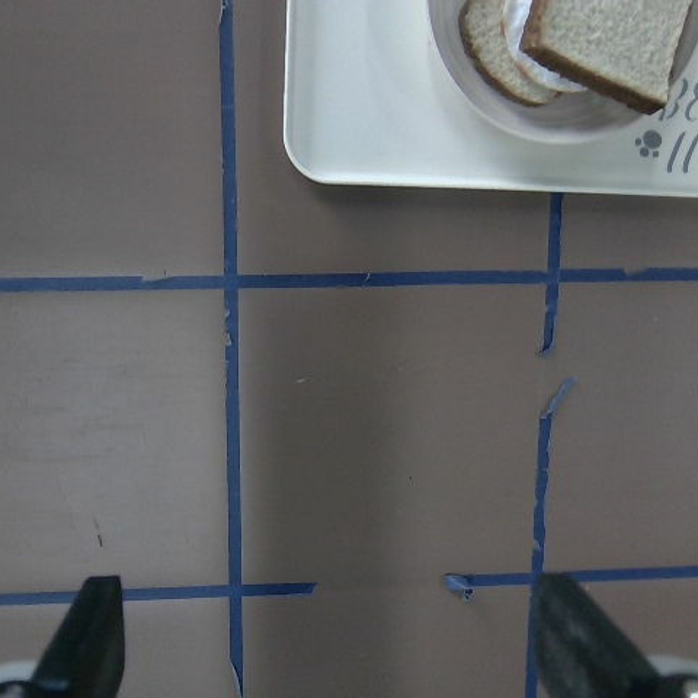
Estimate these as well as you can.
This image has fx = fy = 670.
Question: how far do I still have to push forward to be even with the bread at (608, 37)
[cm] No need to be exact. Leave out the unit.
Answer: 30

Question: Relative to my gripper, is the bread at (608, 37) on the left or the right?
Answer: right

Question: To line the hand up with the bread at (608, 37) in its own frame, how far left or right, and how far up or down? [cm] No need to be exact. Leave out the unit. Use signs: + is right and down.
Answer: 20, -23

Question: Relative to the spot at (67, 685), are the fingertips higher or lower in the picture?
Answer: higher

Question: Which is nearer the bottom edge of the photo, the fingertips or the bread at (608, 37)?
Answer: the fingertips

